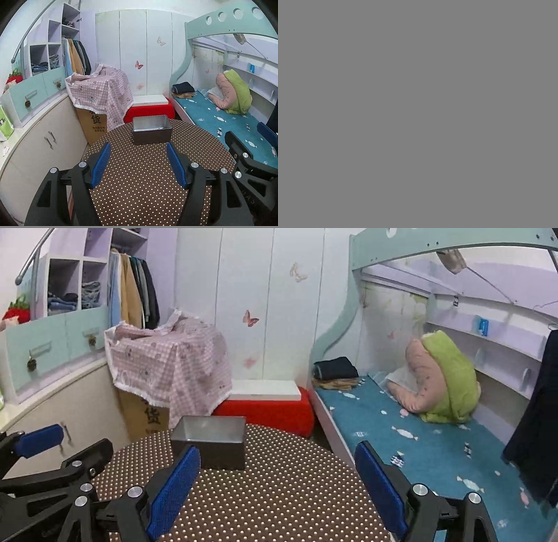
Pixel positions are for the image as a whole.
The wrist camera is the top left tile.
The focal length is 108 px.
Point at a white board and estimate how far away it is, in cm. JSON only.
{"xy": [150, 100], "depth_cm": 158.8}
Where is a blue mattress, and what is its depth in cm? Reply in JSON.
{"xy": [226, 121], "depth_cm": 94.6}
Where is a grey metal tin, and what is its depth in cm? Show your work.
Pixel: (152, 130)
Endpoints: (132, 131), (172, 128)
Apparent size = sqrt((172 - 132)^2 + (131 - 128)^2) = 40 px
Physical size: about 14.4 cm
Depth = focal length * physical size / apparent size = 108 * 14.4 / 40 = 38.9 cm
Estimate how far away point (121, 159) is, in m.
0.35
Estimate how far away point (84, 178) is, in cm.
6.3
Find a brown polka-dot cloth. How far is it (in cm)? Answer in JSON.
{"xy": [142, 167], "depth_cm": 31.8}
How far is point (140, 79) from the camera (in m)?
1.64
